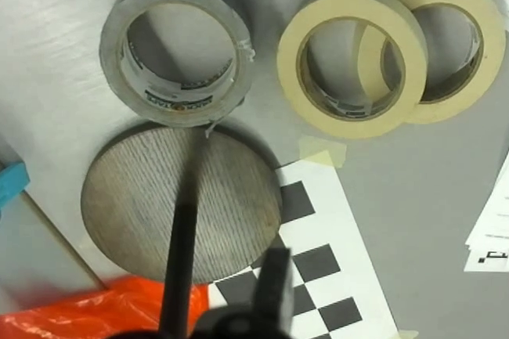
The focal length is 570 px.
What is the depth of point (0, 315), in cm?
54.1
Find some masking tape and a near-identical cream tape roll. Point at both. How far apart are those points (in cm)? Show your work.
Masking tape: at (451, 96), depth ≈ 47.0 cm
Near-identical cream tape roll: at (364, 5), depth ≈ 39.4 cm
Difference in the image plane ≈ 9.0 cm
Depth difference = 47.0 - 39.4 = 7.6 cm
Distance = sqrt(difference in the image plane^2 + depth difference^2) = sqrt(9.0^2 + 7.6^2) = 11.8 cm
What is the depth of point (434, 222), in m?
0.57
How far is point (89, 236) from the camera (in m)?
0.51
